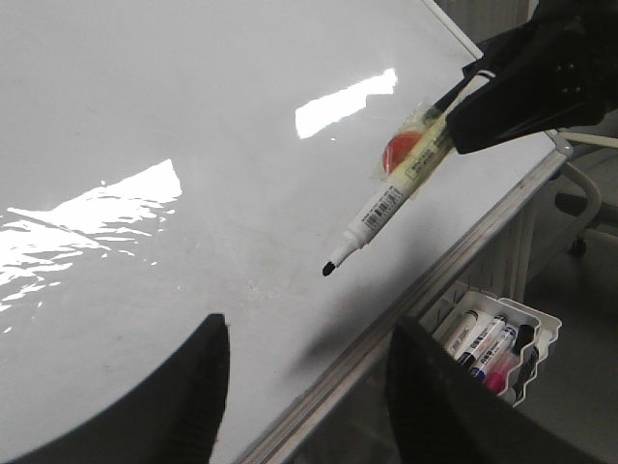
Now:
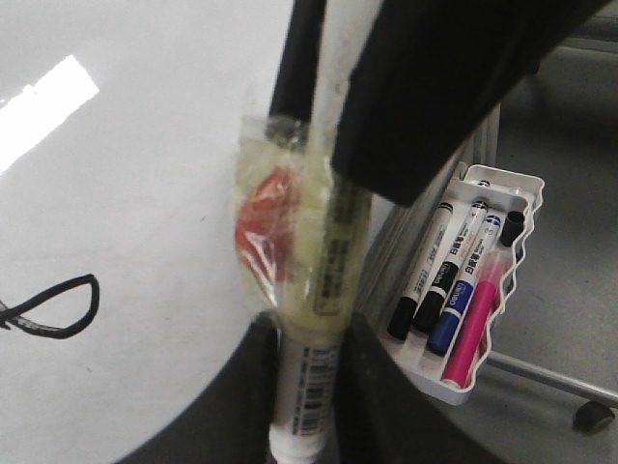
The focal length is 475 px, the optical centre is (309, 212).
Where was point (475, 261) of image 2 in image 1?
[490, 356]
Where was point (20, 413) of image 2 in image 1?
[220, 293]
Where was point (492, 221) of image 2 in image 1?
[509, 332]
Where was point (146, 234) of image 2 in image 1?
[290, 231]
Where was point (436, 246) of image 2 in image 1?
[460, 340]
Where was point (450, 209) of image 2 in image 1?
[475, 316]
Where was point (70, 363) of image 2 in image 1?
[246, 279]
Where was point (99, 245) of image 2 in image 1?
[268, 228]
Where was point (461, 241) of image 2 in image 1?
[480, 340]
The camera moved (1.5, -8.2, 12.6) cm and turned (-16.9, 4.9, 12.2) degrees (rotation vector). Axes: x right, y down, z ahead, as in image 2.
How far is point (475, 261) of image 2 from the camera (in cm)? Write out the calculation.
Match in image 1: (490, 356)
Lens distortion: small
Without the rotation = (490, 356) rotated by (16.9, -4.9, -12.2) degrees = (450, 176)
Parallax in y = 176 - 261 = -85 px
Pixels from centre = 176 - 212 = -36 px
Depth = (focal length × move down - pixels from centre × move ahead) / parallax = (475 × (-8.2) - (-36) × 12.6) / (-85) = (-3895 - (-453.6)) / (-85) = -3441.4 / (-85) = 40.5 cm
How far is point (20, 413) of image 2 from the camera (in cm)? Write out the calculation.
Match in image 1: (220, 293)
Lens distortion: small
Without the rotation = (220, 293) rotated by (16.9, -4.9, -12.2) degrees = (183, 175)
Parallax in y = 175 - 413 = -238 px
Pixels from centre = 175 - 212 = -37 px
Depth = (focal length × move down - pixels from centre × move ahead) / parallax = (475 × (-8.2) - (-37) × 12.6) / (-238) = (-3895 - (-466.2)) / (-238) = -3428.8 / (-238) = 14.4 cm
